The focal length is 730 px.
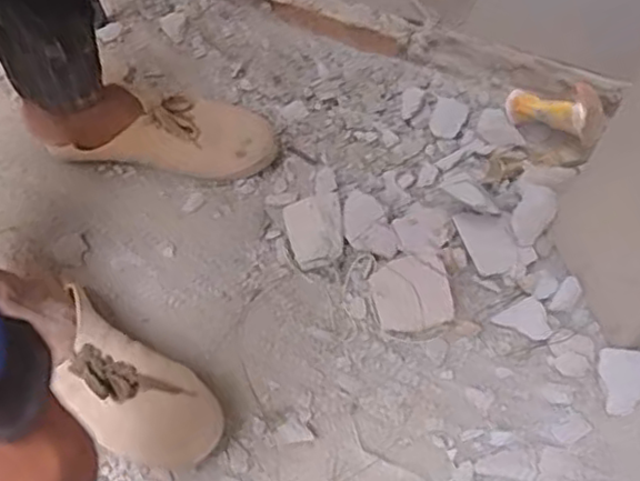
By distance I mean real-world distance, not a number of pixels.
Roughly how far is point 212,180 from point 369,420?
13.08 inches

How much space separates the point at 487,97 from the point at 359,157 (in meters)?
0.172

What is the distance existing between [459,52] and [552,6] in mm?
125

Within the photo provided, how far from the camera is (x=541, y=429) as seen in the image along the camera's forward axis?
26.08 inches

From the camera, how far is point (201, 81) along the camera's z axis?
0.940 m

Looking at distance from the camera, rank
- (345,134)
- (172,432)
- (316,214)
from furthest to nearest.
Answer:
(345,134), (316,214), (172,432)

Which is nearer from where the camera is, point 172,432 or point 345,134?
point 172,432

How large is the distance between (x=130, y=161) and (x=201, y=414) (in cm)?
34.6

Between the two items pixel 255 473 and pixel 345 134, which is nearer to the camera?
pixel 255 473

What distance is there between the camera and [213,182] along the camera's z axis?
842 millimetres

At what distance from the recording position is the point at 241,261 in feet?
2.590

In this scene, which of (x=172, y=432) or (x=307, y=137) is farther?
(x=307, y=137)

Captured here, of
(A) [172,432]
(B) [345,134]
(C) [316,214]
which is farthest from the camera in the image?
(B) [345,134]

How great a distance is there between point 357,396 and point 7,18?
459 millimetres

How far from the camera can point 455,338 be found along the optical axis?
28.26 inches

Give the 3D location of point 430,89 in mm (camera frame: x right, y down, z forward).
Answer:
(133, -179, 875)

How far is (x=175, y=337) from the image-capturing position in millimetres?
752

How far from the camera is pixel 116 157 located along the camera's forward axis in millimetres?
858

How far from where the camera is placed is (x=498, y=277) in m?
0.736

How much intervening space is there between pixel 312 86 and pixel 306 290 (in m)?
0.275

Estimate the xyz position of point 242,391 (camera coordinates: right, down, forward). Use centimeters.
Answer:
(-7.5, 14.9, 71.2)

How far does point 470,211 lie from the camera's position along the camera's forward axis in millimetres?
768

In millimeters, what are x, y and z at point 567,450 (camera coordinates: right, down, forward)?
(230, 195, 649)
